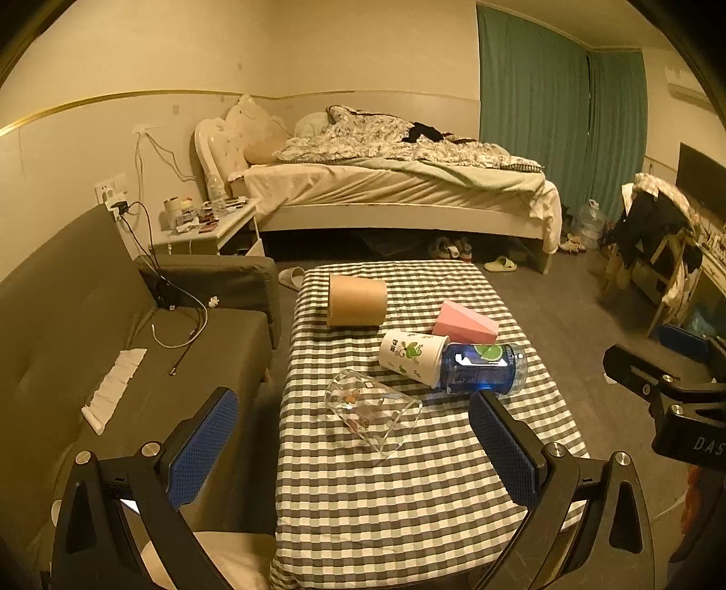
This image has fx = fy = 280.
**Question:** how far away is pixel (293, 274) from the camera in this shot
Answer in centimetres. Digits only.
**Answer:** 150.4

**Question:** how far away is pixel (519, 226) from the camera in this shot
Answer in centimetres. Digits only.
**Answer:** 137.1

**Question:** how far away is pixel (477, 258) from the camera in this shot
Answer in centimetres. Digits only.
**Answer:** 165.3

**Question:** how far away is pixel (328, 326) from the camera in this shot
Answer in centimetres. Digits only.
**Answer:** 46.2

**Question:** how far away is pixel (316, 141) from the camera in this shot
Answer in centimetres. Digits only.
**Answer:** 146.1

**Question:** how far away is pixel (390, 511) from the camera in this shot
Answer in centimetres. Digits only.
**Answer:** 23.4

